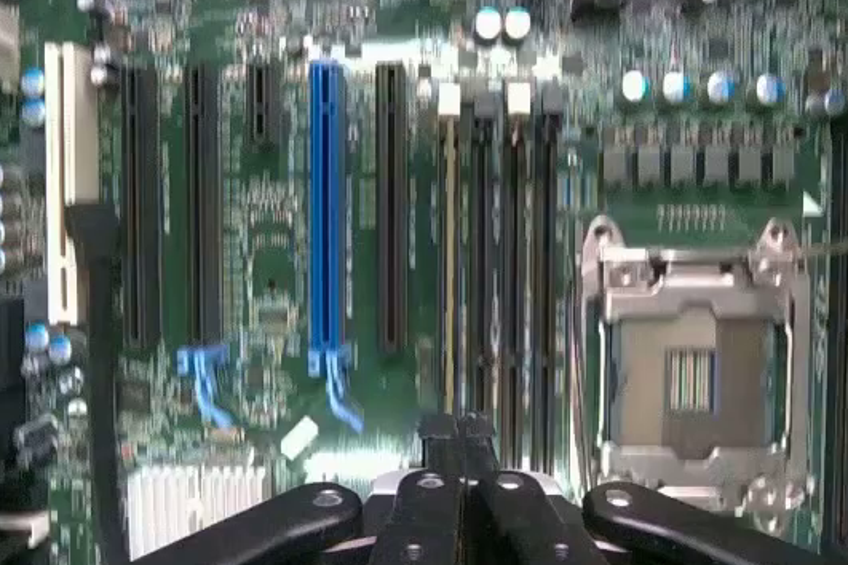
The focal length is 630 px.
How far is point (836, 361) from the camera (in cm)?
20.1
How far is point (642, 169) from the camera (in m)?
0.197
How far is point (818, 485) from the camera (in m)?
0.203
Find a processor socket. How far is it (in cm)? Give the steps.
Pixel: (695, 382)
Endpoints: (595, 370), (808, 376)
Size in the image = sqrt((808 - 595)**2 + (376 - 370)**2) = 213 px
True size ~ 6.9 cm
Distance from the camera = focal length * true size / size in the image = 630 * 6.9 / 213 = 20.4 cm
